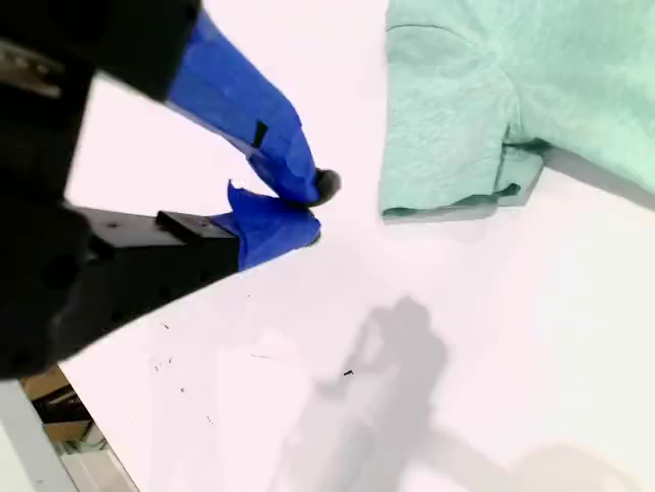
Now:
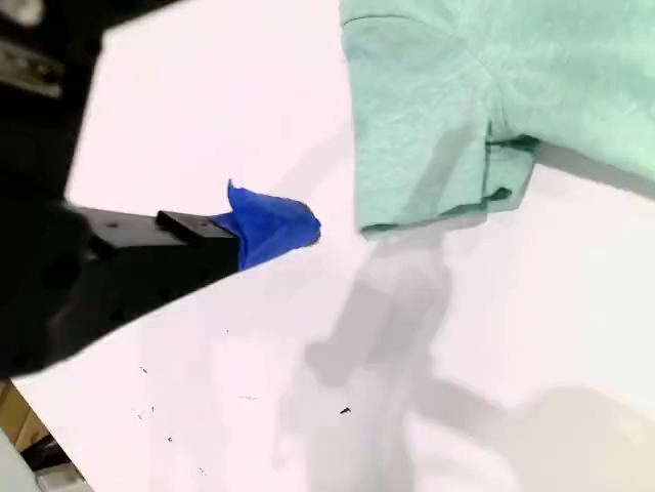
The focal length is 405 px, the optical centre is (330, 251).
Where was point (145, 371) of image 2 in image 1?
[167, 327]
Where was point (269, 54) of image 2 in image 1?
[317, 51]
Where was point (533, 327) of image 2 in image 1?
[526, 310]
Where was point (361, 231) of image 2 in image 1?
[382, 214]
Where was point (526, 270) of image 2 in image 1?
[526, 260]
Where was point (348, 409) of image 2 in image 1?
[351, 371]
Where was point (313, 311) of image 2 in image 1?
[330, 283]
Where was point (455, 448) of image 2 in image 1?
[444, 412]
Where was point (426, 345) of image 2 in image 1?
[428, 320]
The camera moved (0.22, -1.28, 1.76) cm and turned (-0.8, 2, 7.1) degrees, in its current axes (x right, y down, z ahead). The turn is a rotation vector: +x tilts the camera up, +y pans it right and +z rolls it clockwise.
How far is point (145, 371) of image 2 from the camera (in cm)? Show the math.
In image 1: (167, 327)
Lens distortion: small
With the camera's turn undone = (167, 327) rotated by (0.8, -2, -7.1) degrees = (161, 343)
Parallax in y = 343 − 371 = -28 px
Pixels from centre = 343 − 251 = 92 px
Depth = (focal length × move down − pixels from centre × move ahead) ÷ parallax = (405 × (-1.28) − 92 × 1.76) ÷ (-28) = (-518.4 − 161.92) ÷ (-28) = -680.32 ÷ (-28) = 24.3 cm
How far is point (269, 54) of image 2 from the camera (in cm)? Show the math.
In image 1: (317, 51)
Lens distortion: small
With the camera's turn undone = (317, 51) rotated by (0.8, -2, -7.1) degrees = (277, 47)
Parallax in x = 277 − 269 = 8 px, too small to triangulate
Depth ≈ 20.6 cm
